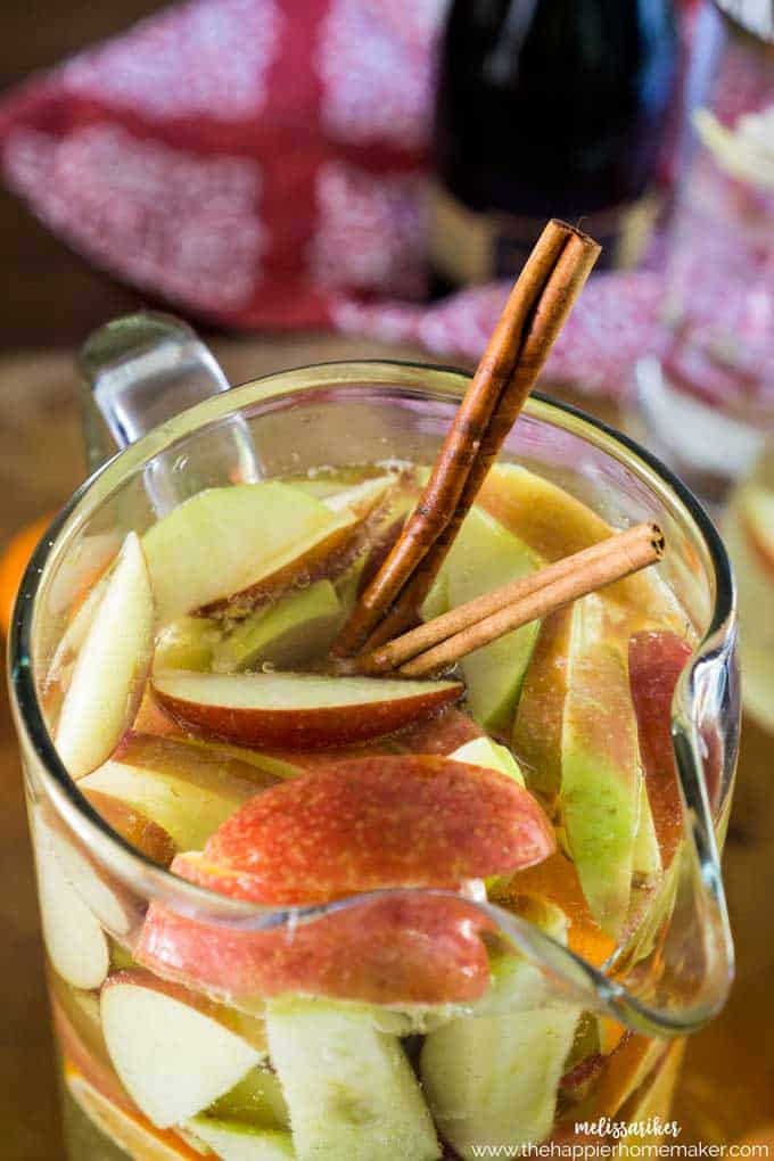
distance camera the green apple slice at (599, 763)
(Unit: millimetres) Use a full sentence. In camera coordinates, the green apple slice at (599, 763) has a depth of 408 mm.
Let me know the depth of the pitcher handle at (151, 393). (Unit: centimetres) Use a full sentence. In camera coordinates, the pitcher handle at (151, 393) has a depth of 46.5 cm.
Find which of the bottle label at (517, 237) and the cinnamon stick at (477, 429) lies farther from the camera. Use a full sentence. Depth comparison of the bottle label at (517, 237) and the cinnamon stick at (477, 429): the farther is the bottle label.
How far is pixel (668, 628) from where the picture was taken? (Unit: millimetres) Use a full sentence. Along the camera's viewing axis, pixel (668, 628) is 436 mm out.
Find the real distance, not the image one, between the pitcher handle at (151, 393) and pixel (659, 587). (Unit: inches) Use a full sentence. The distance from the pitcher handle at (151, 393) to pixel (659, 587) is 4.2 in.
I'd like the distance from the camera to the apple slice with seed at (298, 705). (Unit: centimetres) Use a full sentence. From the lens, the apple slice with seed at (298, 705) is about 40.9 cm away.
